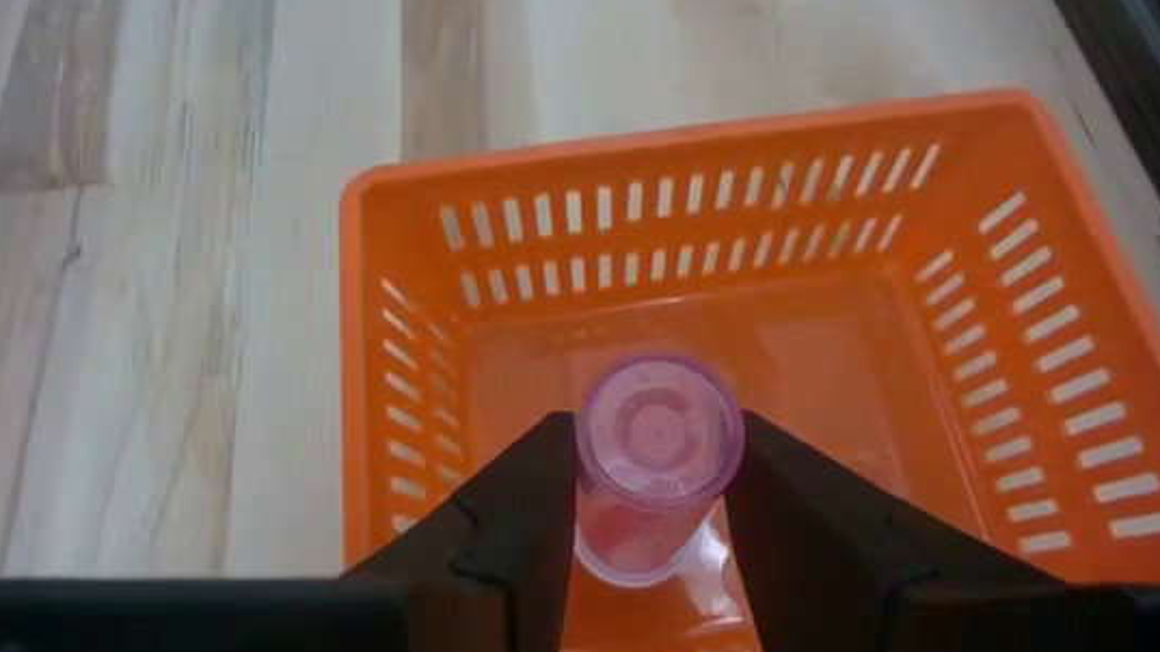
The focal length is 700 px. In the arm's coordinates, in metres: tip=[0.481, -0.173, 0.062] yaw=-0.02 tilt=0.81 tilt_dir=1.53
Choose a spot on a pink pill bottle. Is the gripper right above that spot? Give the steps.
Pink pill bottle: pixel (651, 460)
Going straight down, the gripper lands at: (651, 435)
Error right in the image ≈ -0.002 m
Error up in the image ≈ -0.008 m
Image right, in the arm's axes = (cos(yaw), sin(yaw)) = (cos(-0.02), sin(-0.02)) = (1.000, -0.020)
Image up, in the arm's axes = (-sin(yaw), cos(yaw)) = (0.020, 1.000)
Move = error right · image right + error up · image up = -0.002 · (1.000, -0.020) + (-0.008) · (0.020, 1.000) = (-0.002, -0.008) m
New position = tip + move = (0.481, -0.173) + (-0.002, -0.008) = (0.479, -0.181) m
Length of the move = √((-0.002)² + (-0.008)²) = 0.008 m
Lined up (within 0.02 m)? 0.008 < 0.02, so yes
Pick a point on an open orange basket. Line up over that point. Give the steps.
Open orange basket: pixel (1014, 294)
Going straight down, the gripper lands at: (651, 435)
Error right in the image ≈ 0.089 m
Error up in the image ≈ 0.043 m
Image right, in the arm's axes = (cos(yaw), sin(yaw)) = (cos(-0.02), sin(-0.02)) = (1.000, -0.020)
Image up, in the arm's axes = (-sin(yaw), cos(yaw)) = (0.020, 1.000)
Move = error right · image right + error up · image up = 0.089 · (1.000, -0.020) + 0.043 · (0.020, 1.000) = (0.090, 0.041) m
New position = tip + move = (0.481, -0.173) + (0.090, 0.041) = (0.571, -0.132) m
Length of the move = √(0.090² + 0.041²) = 0.099 m
Already lined up (within 0.02 m)? 0.099 ≥ 0.02, so no
